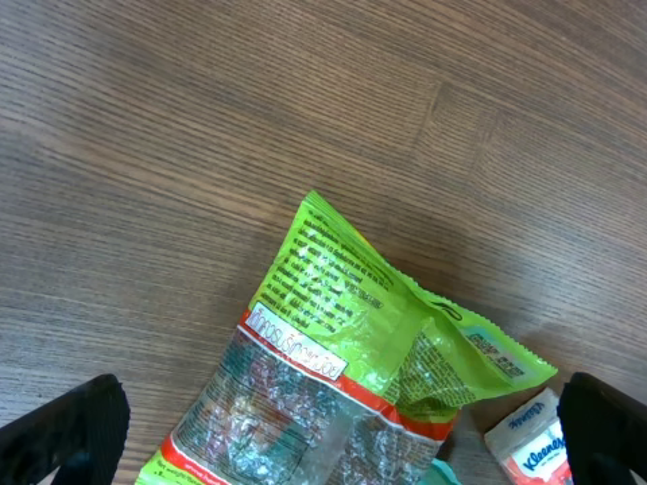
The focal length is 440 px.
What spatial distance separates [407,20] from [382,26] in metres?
0.01

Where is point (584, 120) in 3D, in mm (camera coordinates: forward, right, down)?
(241, 149, -70)

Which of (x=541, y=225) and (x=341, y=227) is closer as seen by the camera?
(x=341, y=227)

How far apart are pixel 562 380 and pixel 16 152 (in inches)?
12.58

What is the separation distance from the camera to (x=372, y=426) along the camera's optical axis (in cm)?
19.2

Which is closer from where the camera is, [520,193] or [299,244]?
[299,244]

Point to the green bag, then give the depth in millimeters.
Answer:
(345, 336), 191 millimeters

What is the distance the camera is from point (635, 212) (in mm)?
262

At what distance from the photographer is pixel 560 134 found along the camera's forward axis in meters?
0.24

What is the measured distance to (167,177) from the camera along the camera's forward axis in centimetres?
19.8

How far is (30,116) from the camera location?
0.18m

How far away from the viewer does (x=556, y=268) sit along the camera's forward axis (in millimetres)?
256

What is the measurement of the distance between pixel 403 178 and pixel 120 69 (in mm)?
137

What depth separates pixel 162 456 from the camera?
212mm

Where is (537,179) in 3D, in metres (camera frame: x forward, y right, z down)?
(0.241, 0.121, -0.035)

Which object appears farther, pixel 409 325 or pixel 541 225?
pixel 541 225

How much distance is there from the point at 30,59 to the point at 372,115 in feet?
0.48

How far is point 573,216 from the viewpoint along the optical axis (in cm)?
25.1
